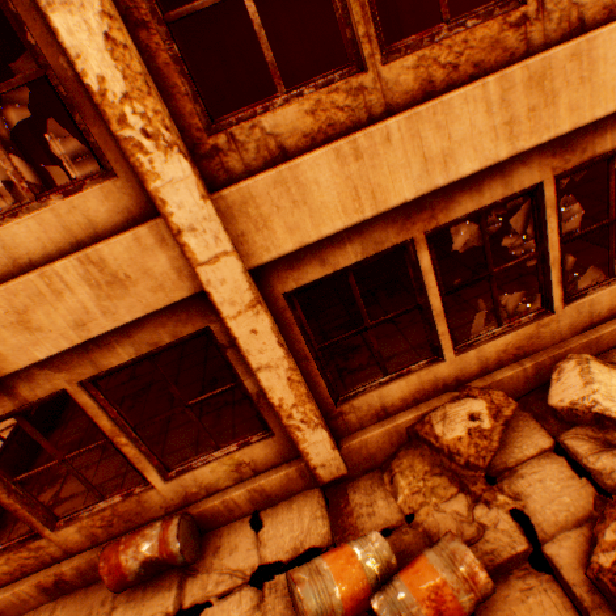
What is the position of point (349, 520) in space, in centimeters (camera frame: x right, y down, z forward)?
(48, 243, 457)

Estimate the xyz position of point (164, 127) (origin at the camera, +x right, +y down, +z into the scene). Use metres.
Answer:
(-1.02, -1.29, 3.22)

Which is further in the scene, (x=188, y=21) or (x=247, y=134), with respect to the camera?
(x=188, y=21)

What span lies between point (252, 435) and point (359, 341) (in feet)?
8.14

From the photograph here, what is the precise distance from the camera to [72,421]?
797 cm

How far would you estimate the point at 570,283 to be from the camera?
5.76 metres

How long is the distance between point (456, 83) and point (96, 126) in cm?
287

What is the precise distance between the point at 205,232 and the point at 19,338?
6.10ft

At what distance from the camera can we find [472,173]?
377cm

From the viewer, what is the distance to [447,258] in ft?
25.6

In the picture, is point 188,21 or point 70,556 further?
point 188,21

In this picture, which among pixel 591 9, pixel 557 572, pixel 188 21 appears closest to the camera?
pixel 557 572

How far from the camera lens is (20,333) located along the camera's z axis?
3.73m

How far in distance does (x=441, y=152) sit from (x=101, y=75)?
2.61 meters

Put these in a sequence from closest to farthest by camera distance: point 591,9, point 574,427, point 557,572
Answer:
point 557,572 → point 591,9 → point 574,427

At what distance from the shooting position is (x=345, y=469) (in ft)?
16.1

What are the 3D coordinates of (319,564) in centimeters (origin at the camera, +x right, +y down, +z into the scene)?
(10, 219, 342)

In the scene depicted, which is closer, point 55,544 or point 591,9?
point 591,9

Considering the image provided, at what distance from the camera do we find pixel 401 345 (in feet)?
19.9

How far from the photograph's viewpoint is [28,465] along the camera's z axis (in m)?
7.12

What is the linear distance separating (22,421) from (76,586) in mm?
2382

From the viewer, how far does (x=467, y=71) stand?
11.6 feet

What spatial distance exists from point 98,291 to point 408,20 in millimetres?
9424
